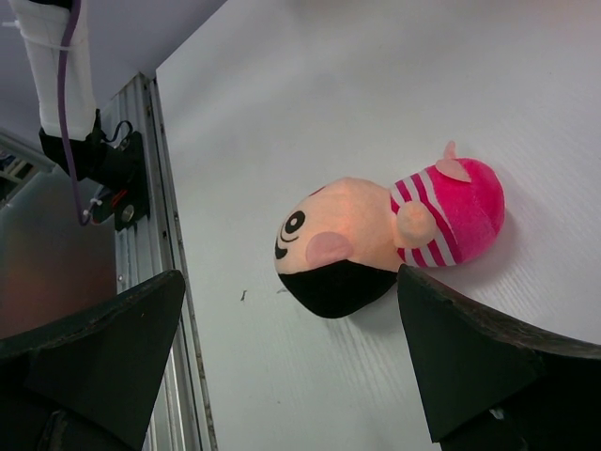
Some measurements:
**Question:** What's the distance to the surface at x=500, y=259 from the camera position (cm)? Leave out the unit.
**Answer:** 27.7

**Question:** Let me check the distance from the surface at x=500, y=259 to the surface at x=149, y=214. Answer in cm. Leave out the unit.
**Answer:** 46.4

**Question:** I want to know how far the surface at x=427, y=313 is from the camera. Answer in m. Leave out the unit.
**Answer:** 0.113

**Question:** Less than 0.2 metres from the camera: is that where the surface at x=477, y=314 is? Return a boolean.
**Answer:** true

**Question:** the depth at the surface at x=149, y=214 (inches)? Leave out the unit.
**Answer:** 21.5

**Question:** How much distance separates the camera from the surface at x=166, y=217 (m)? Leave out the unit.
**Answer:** 0.543

